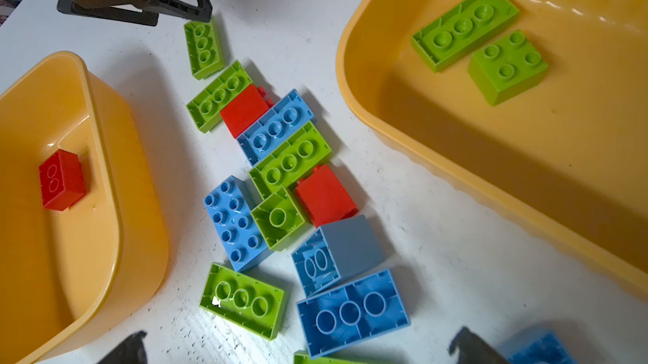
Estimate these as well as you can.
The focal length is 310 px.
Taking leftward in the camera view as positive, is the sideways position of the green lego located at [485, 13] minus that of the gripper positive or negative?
negative

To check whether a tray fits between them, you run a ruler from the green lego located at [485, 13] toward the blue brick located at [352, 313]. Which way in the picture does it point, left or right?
left

